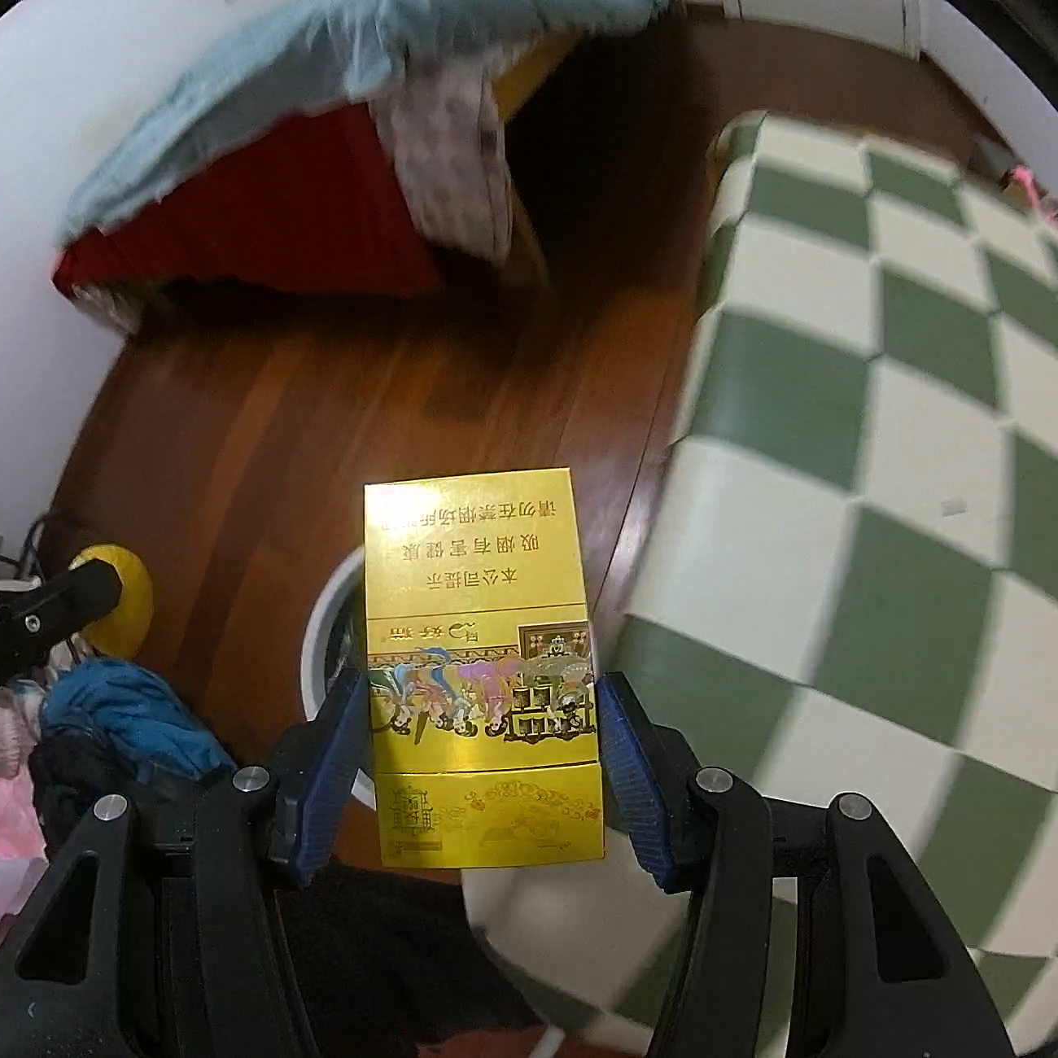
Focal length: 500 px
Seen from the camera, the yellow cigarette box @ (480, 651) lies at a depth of 0.11 metres.
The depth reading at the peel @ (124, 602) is 0.15 metres.
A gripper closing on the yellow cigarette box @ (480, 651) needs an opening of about 0.05 metres.
